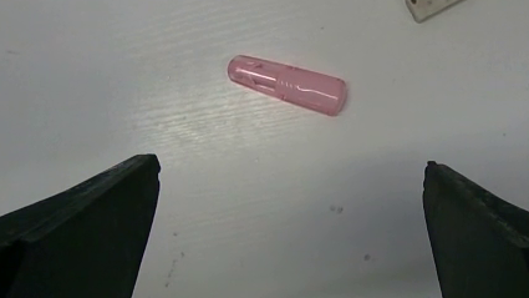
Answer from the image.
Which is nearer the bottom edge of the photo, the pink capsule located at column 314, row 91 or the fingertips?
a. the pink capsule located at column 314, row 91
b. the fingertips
b
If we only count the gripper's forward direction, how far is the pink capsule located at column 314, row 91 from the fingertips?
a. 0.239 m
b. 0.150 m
b
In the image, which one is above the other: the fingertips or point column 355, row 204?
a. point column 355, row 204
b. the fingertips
b
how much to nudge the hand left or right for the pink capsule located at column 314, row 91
0.010 m to the right.
